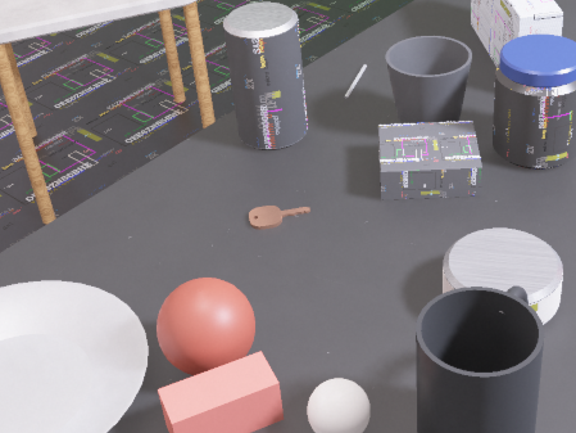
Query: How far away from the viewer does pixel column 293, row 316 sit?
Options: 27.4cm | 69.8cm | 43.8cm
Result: 69.8cm
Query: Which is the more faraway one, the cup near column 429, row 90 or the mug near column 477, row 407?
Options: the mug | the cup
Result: the cup
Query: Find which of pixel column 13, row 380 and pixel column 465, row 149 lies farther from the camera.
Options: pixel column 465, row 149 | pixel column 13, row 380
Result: pixel column 465, row 149
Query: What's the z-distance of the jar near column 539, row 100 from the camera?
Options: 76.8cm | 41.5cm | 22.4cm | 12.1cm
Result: 76.8cm
